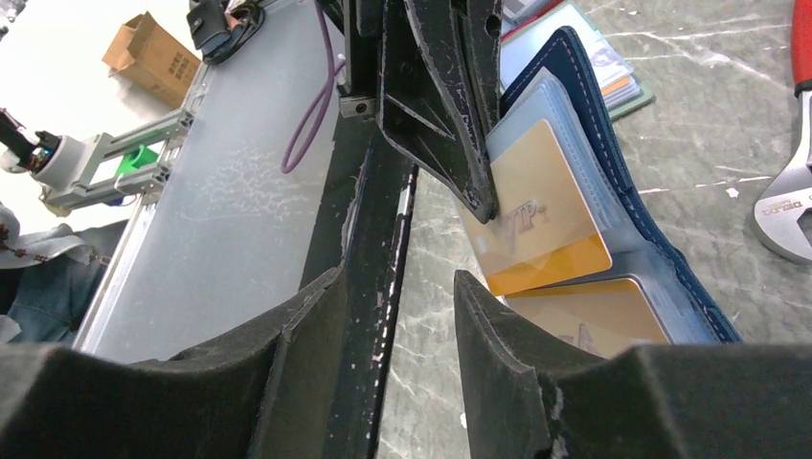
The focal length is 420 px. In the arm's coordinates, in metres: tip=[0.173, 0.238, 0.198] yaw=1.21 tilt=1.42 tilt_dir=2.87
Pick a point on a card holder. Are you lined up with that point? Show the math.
Card holder: at (700, 324)
Spot straight below the gripper: (534, 371)
Offset right in the picture: about 0.089 m
Offset up in the picture: about -0.022 m, after correcting for the viewing angle (in raw pixels, the point is above the landing spot)
Picture right, in the arm's axes = (cos(yaw), sin(yaw)) = (cos(1.21), sin(1.21)) = (0.353, 0.936)
Picture up, in the arm's axes = (-sin(yaw), cos(yaw)) = (-0.936, 0.353)
Move = offset right * picture right + offset up * picture up = 0.089 * (0.353, 0.936) + (-0.022) * (-0.936, 0.353) = (0.052, 0.076) m
New position = tip + move = (0.173, 0.238) + (0.052, 0.076) = (0.225, 0.314) m
Length of the move = sqrt(0.052^2 + 0.076^2) = 0.092 m
Lined up (within 0.02 m)? 0.092 >= 0.02, so no
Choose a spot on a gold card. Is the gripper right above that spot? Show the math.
Gold card: at (539, 248)
Spot straight below the gripper: (534, 371)
Offset right in the picture: about 0.046 m
Offset up in the picture: about 0.015 m
Picture right, in the arm's axes = (cos(yaw), sin(yaw)) = (cos(1.21), sin(1.21)) = (0.353, 0.936)
Picture up, in the arm's axes = (-sin(yaw), cos(yaw)) = (-0.936, 0.353)
Move = offset right * picture right + offset up * picture up = 0.046 * (0.353, 0.936) + 0.015 * (-0.936, 0.353) = (0.002, 0.048) m
New position = tip + move = (0.173, 0.238) + (0.002, 0.048) = (0.175, 0.286) m
Length of the move = sqrt(0.002^2 + 0.048^2) = 0.048 m
Lined up (within 0.02 m)? 0.048 >= 0.02, so no
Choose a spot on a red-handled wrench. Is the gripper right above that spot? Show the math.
Red-handled wrench: at (782, 206)
Spot straight below the gripper: (534, 371)
Offset right in the picture: about 0.167 m
Offset up in the picture: about 0.079 m
Picture right, in the arm's axes = (cos(yaw), sin(yaw)) = (cos(1.21), sin(1.21)) = (0.353, 0.936)
Picture up, in the arm's axes = (-sin(yaw), cos(yaw)) = (-0.936, 0.353)
Move = offset right * picture right + offset up * picture up = 0.167 * (0.353, 0.936) + 0.079 * (-0.936, 0.353) = (-0.015, 0.184) m
New position = tip + move = (0.173, 0.238) + (-0.015, 0.184) = (0.158, 0.422) m
Length of the move = sqrt((-0.015)^2 + 0.184^2) = 0.185 m
Lined up (within 0.02 m)? 0.185 >= 0.02, so no
